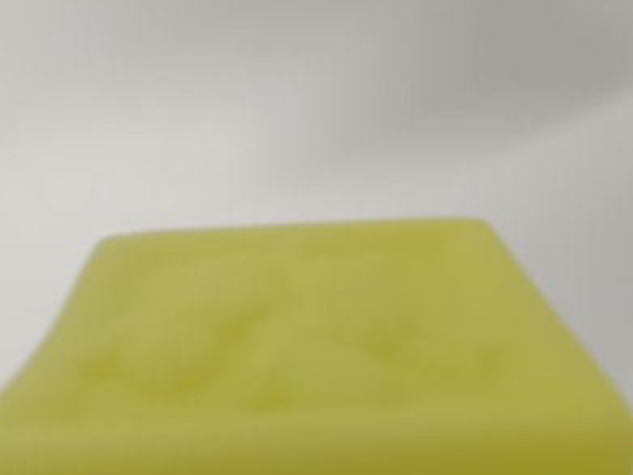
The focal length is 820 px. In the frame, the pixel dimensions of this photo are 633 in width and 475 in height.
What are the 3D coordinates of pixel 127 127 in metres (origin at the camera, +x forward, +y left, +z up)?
(0.248, 0.058, 0.033)

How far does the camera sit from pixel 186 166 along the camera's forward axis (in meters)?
0.251

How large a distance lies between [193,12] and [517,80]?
9.7 cm

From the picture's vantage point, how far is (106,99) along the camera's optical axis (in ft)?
0.804

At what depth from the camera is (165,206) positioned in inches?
10.05

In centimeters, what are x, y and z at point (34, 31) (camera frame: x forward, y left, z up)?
(23.9, 8.3, 6.0)

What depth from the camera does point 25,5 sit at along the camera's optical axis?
0.237m

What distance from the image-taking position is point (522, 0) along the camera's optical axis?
235 mm

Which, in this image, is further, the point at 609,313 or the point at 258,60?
the point at 609,313

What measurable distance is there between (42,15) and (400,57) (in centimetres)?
10.5

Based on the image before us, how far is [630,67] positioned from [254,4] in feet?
0.365

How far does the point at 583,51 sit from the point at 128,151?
13.9 cm

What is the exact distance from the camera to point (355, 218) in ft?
0.836

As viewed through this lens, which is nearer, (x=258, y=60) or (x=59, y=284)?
(x=258, y=60)

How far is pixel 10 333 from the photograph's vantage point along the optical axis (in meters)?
0.268

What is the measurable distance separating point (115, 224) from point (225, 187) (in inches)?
1.46

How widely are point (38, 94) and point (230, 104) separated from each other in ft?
0.189

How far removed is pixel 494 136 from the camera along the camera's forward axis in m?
0.247

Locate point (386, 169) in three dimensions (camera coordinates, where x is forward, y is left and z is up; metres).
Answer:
(0.251, -0.021, 0.021)

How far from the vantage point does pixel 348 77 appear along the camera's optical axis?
243 mm
